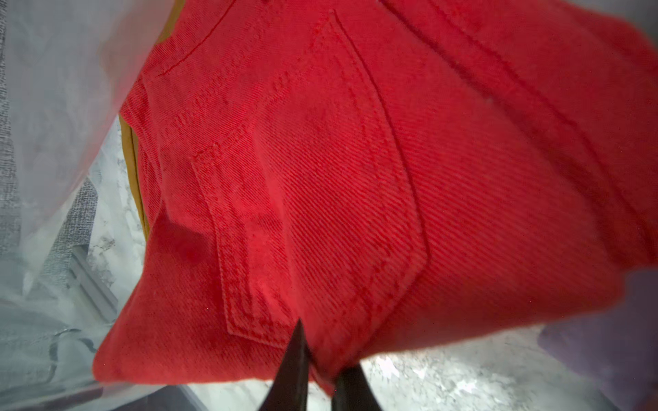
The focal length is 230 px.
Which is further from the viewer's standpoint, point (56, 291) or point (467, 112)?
point (56, 291)

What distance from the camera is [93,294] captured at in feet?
1.266

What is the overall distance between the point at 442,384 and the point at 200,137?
0.214 m

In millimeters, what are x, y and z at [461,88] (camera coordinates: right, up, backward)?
(55, 40, -89)

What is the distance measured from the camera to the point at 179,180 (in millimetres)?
152

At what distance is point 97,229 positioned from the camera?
39.8cm

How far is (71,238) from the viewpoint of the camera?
439mm

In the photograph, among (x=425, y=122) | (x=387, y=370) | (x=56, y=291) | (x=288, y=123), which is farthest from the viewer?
(x=56, y=291)

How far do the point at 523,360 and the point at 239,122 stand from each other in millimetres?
206

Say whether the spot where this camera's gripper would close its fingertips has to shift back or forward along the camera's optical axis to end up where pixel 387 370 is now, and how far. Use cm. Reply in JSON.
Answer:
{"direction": "back", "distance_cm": 2.8}

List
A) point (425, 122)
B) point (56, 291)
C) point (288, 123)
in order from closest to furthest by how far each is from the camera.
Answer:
point (425, 122) < point (288, 123) < point (56, 291)

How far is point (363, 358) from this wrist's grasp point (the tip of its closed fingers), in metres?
0.019

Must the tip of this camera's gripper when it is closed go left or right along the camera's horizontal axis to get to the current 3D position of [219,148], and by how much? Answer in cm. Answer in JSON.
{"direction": "left", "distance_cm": 6.4}

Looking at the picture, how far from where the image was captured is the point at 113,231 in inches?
14.56

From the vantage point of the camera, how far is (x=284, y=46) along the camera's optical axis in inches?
5.05

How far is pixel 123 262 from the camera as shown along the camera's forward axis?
347 millimetres

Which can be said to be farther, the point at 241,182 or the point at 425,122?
the point at 241,182

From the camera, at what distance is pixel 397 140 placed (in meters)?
0.092

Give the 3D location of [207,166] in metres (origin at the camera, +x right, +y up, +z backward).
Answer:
(-0.072, 0.020, -0.146)

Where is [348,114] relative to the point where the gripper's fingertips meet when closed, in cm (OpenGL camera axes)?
(1.2, 8.6, -0.8)

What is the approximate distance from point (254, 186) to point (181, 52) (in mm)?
112

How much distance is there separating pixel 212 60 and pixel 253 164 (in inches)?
2.96

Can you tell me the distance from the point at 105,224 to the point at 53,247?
141 mm

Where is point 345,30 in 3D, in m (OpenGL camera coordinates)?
(0.012, 0.077, -0.111)

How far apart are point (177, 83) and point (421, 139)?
168mm

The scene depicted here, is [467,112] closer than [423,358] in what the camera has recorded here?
Yes

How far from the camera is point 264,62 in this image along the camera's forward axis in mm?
134
